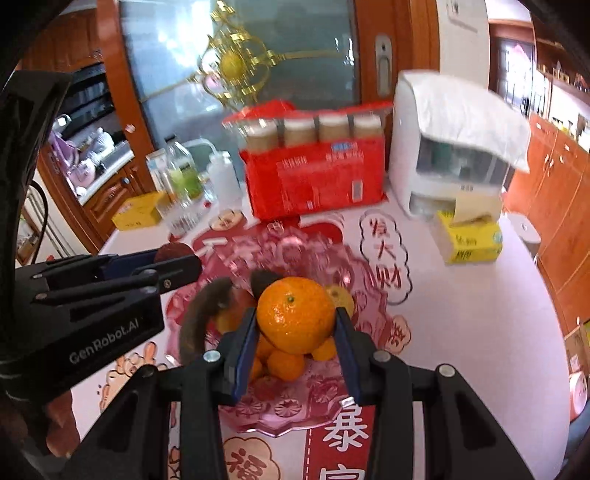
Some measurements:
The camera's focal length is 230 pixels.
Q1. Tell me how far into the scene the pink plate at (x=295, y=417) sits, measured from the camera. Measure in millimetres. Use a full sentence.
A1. The pink plate at (x=295, y=417) is at a depth of 176 mm.

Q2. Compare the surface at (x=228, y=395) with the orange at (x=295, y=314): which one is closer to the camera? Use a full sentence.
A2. Measured from the camera, the closer of the surface at (x=228, y=395) and the orange at (x=295, y=314) is the surface at (x=228, y=395).

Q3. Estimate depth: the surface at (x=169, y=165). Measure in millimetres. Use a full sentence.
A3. The photo places the surface at (x=169, y=165) at a depth of 486 mm.

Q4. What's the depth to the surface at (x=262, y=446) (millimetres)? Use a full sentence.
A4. The estimated depth of the surface at (x=262, y=446) from the camera is 197 mm.

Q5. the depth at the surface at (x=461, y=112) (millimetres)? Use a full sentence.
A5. From the viewpoint of this photo, the surface at (x=461, y=112) is 234 mm away.

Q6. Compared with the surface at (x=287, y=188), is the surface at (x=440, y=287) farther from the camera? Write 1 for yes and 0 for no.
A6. 0

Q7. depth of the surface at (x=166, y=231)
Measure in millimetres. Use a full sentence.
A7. From the viewpoint of this photo, the surface at (x=166, y=231) is 493 mm away.

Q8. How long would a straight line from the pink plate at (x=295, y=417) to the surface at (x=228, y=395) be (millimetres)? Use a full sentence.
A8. The distance separating the pink plate at (x=295, y=417) and the surface at (x=228, y=395) is roughly 160 mm.

